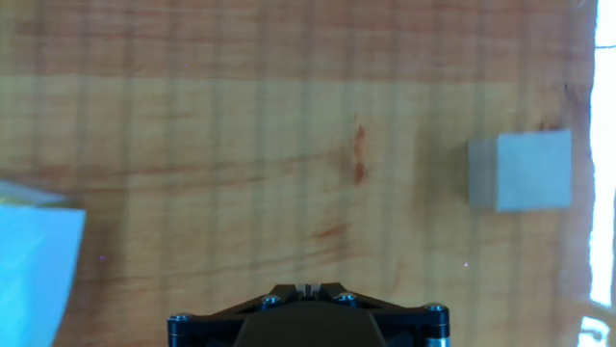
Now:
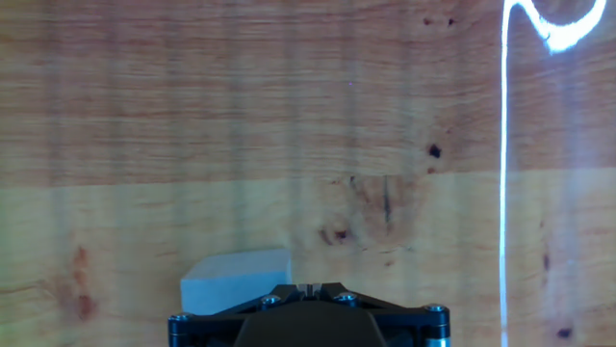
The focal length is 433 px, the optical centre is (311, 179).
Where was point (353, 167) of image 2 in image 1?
[567, 76]
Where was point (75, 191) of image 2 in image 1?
[362, 85]
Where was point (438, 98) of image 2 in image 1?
out of view
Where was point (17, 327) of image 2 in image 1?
[313, 183]
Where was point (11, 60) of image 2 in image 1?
out of view
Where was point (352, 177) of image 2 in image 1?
[566, 85]
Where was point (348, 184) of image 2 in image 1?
[563, 90]
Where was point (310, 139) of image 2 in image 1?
[536, 54]
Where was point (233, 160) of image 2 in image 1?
[477, 67]
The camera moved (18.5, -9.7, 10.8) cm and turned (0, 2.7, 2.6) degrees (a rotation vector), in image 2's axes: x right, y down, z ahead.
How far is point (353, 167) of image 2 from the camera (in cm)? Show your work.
Match in image 1: (567, 76)
Lens distortion: small
Corrected for the turn = (567, 76) rotated by (0, -2.7, -2.6) degrees = (535, 68)
Shift in x = 535 - 353 = 182 px
Pixels from centre = 535 - 311 = 224 px
Depth = (focal length × move right - pixels from centre × move ahead) / shift = (433 × 18.5 - 224 × 10.8) / 182 = (8010.5 - 2419.2) / 182 = 5591.3 / 182 = 30.7 cm
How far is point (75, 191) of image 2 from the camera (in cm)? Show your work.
Match in image 1: (362, 85)
Lens distortion: small
Corrected for the turn = (362, 85) rotated by (0, -2.7, -2.6) degrees = (337, 84)
Shift in x = 337 - 75 = 262 px
Pixels from centre = 337 - 311 = 26 px
Depth = (focal length × move right - pixels from centre × move ahead) / shift = (433 × 18.5 - 26 × 10.8) / 262 = (8010.5 - 280.8) / 262 = 7729.7 / 262 = 29.5 cm
